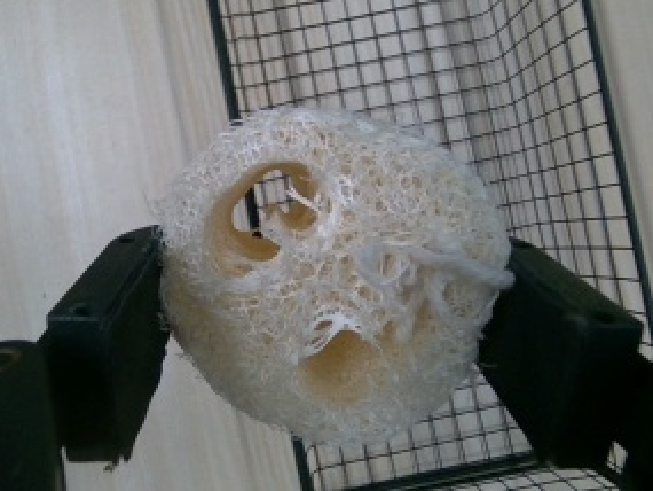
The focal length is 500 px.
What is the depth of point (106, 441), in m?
0.07
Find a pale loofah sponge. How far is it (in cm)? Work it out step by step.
Location: (331, 310)
Opposite edges: (256, 415), (389, 125)
Size in the image = sqrt((389 - 256)^2 + (415 - 125)^2) = 319 px
True size: about 5.1 cm
Distance = focal length * true size / size in the image = 500 * 5.1 / 319 = 8.0 cm
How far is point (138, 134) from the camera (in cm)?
27.2
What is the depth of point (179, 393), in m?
0.27
